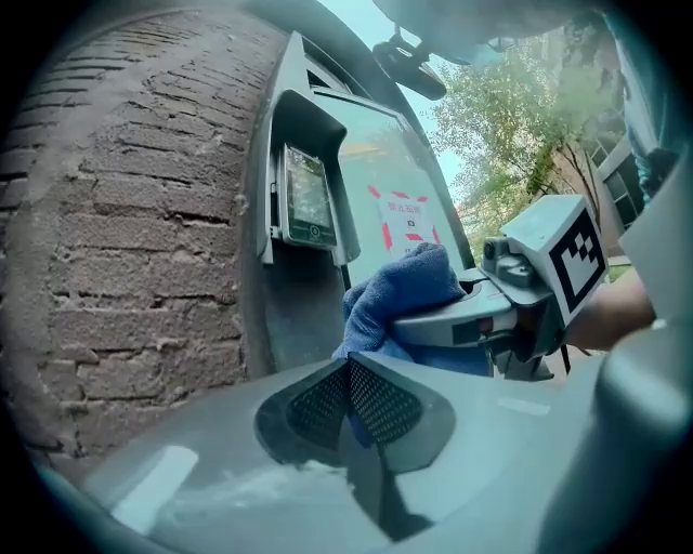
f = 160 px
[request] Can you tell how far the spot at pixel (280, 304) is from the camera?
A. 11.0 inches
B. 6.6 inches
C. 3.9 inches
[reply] B. 6.6 inches
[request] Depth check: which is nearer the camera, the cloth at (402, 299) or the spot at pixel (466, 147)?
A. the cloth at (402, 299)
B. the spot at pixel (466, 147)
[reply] A. the cloth at (402, 299)
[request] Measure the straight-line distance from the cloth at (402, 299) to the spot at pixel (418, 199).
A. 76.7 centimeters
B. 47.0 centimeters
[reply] A. 76.7 centimeters
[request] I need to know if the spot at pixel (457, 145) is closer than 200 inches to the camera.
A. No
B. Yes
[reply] B. Yes
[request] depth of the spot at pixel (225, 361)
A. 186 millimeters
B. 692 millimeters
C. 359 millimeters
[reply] A. 186 millimeters
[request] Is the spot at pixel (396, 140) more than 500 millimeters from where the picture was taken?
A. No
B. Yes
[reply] B. Yes
